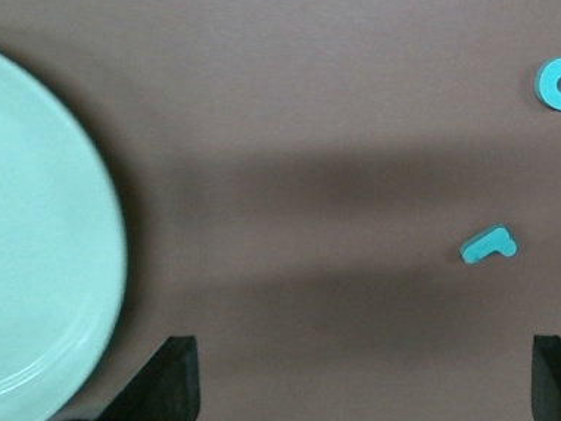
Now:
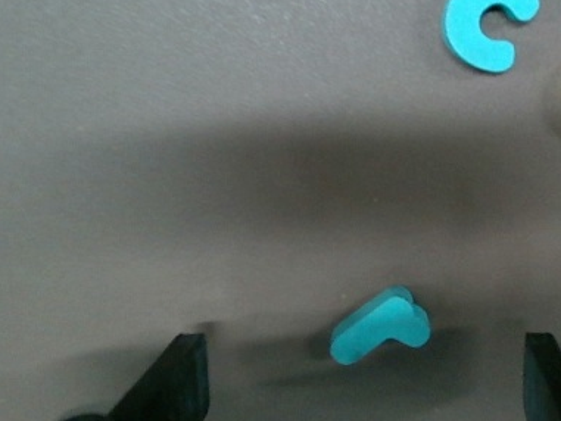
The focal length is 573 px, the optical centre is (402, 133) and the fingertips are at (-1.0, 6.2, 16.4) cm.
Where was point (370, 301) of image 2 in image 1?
[484, 230]
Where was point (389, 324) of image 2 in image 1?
[495, 243]
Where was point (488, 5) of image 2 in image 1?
out of view
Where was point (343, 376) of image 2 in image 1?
[466, 271]
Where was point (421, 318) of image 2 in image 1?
[512, 241]
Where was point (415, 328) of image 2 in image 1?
[509, 246]
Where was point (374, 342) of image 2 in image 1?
[486, 252]
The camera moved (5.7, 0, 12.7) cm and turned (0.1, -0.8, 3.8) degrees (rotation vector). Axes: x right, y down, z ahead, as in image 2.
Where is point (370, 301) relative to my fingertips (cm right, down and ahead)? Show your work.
Same point in image 1: (484, 230)
Lens distortion: small
With the camera's turn undone = (484, 230) rotated by (-0.1, 0.8, -3.8) degrees = (499, 225)
Disparity in x = 499 − 370 = 129 px
Pixels from centre = 499 − 402 = 97 px
Depth = (focal length × move right − pixels from centre × move ahead) ÷ disparity = (573 × 5.7 − 97 × 12.7) ÷ 129 = (3266.1 − 1231.9) ÷ 129 = 2034.2 ÷ 129 = 15.8 cm
Right of the camera = (x − centre x) × depth ÷ focal length = (370 − 402) × 15.8 ÷ 573 = -0.9 cm
Down from the camera = (y − centre y) × depth ÷ focal length = (301 − 133) × 15.8 ÷ 573 = 4.6 cm
From the fingertips = (right, down, depth) − fingertips = (-0.9, 4.6, 15.8) − (-1.0, 6.2, 16.4) = (0.1, -1.6, -0.6) cm
Between the fingers? maybe
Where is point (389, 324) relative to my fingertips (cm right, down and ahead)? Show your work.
Same point in image 1: (495, 243)
Lens distortion: small
With the camera's turn undone = (495, 243) rotated by (-0.1, 0.8, -3.8) degrees = (510, 238)
Disparity in x = 510 − 389 = 121 px
Pixels from centre = 510 − 402 = 108 px
Depth = (focal length × move right − pixels from centre × move ahead) ÷ disparity = (573 × 5.7 − 108 × 12.7) ÷ 121 = (3266.1 − 1371.6) ÷ 121 = 1894.5 ÷ 121 = 15.7 cm
Right of the camera = (x − centre x) × depth ÷ focal length = (389 − 402) × 15.7 ÷ 573 = -0.4 cm
Down from the camera = (y − centre y) × depth ÷ focal length = (324 − 133) × 15.7 ÷ 573 = 5.2 cm
From the fingertips = (right, down, depth) − fingertips = (-0.4, 5.2, 15.7) − (-1.0, 6.2, 16.4) = (0.6, -1.0, -0.7) cm
Between the fingers? yes
